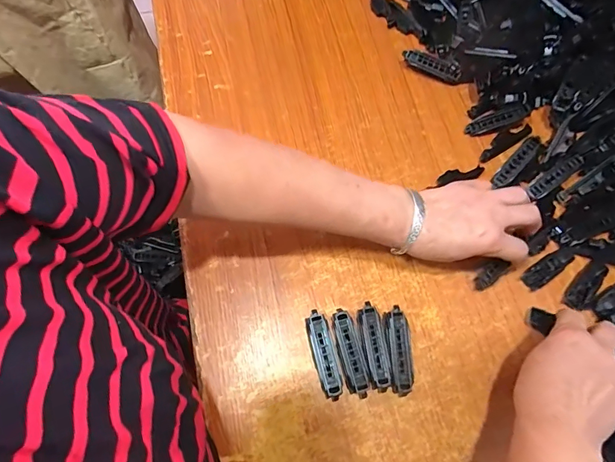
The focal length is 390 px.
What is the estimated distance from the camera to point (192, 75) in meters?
0.493

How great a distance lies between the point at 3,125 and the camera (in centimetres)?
18.3

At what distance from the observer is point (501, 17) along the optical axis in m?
0.528

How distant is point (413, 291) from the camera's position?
16.64 inches

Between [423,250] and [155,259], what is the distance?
1.649 ft

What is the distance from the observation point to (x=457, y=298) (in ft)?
1.392

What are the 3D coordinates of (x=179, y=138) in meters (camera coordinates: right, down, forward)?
(-0.089, -0.064, 0.270)

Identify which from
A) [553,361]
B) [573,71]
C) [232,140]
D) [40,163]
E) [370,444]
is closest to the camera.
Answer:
[40,163]

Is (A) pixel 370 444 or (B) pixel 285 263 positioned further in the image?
(B) pixel 285 263

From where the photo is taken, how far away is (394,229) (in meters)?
0.355

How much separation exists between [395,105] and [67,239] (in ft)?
1.364

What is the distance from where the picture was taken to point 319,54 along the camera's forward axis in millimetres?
521

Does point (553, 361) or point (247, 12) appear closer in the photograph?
point (553, 361)

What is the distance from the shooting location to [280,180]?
0.310 metres

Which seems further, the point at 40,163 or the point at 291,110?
the point at 291,110

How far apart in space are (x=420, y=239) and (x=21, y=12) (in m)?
0.670

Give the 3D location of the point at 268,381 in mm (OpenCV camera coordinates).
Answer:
(-38, 147, 381)

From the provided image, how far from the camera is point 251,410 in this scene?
0.371 metres

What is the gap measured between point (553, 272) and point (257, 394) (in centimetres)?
34.2

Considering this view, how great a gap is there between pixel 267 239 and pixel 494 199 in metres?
0.236

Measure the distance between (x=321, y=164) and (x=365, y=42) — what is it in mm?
289

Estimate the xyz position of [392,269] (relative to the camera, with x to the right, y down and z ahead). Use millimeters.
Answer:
(93, 43, 429)

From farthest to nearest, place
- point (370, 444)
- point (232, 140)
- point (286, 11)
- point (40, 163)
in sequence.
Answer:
point (286, 11), point (370, 444), point (232, 140), point (40, 163)
